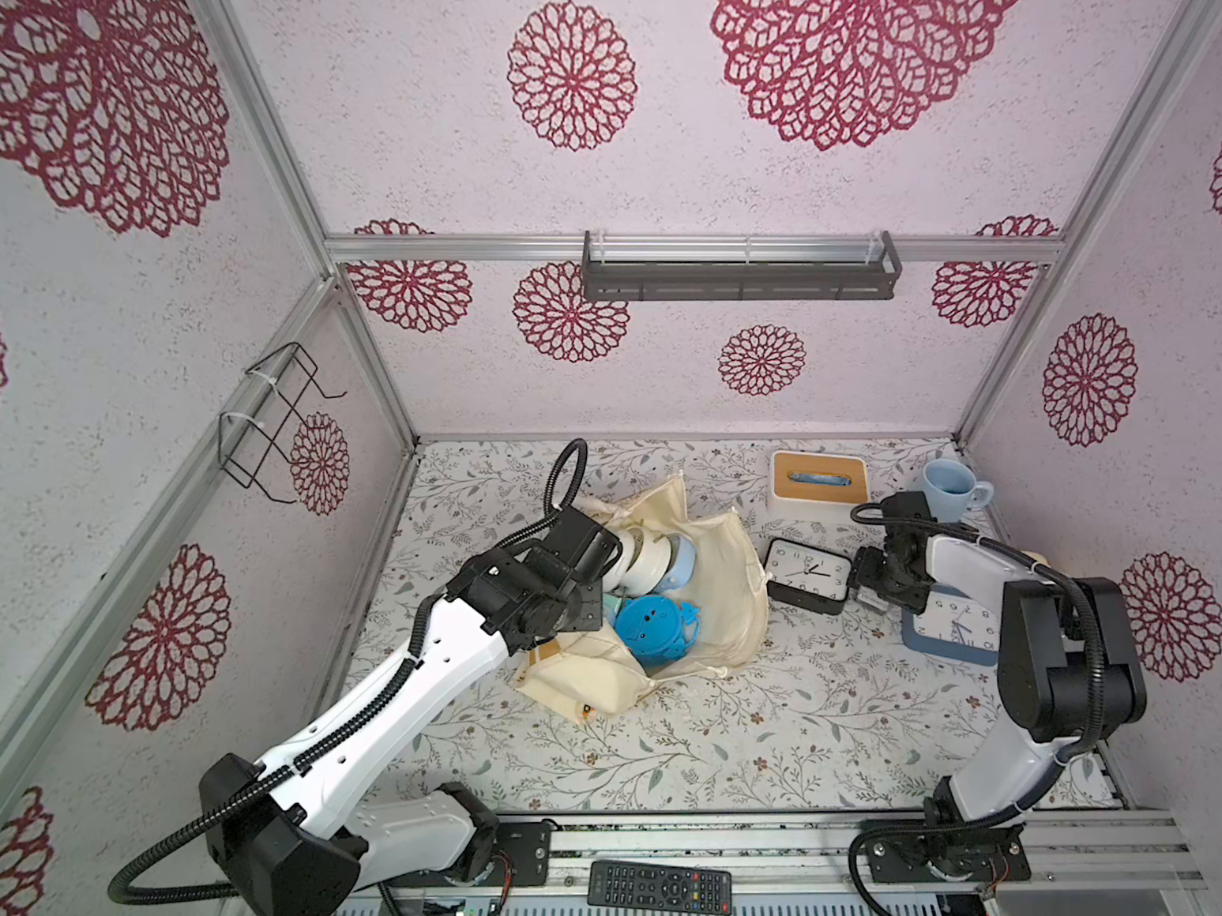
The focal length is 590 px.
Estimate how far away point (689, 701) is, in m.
0.888
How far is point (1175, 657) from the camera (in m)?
0.782
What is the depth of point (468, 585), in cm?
50.0
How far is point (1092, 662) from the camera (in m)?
0.443
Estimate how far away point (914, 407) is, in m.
1.234
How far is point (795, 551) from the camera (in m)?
1.020
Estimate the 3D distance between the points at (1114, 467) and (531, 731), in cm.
95.3
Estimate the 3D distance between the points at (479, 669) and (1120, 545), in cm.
91.7
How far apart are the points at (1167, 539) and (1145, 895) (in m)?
0.456
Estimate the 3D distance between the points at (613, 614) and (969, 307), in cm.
82.7
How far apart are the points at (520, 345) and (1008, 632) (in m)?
0.909
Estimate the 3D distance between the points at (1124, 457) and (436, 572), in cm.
111.0
